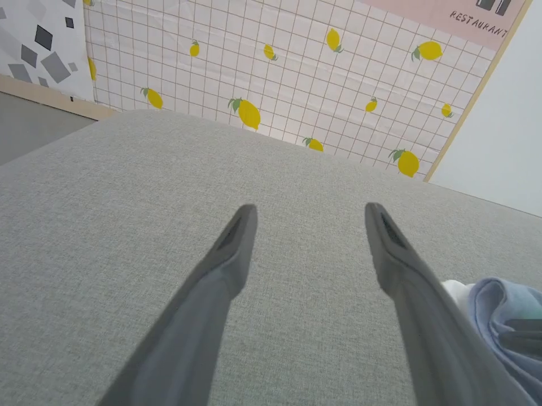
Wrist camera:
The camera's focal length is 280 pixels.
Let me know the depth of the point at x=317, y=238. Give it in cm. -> 26.9 cm.
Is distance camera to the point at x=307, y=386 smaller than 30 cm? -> Yes.
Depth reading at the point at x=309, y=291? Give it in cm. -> 22.3 cm.
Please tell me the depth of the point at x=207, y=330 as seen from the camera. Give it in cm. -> 6.9 cm.
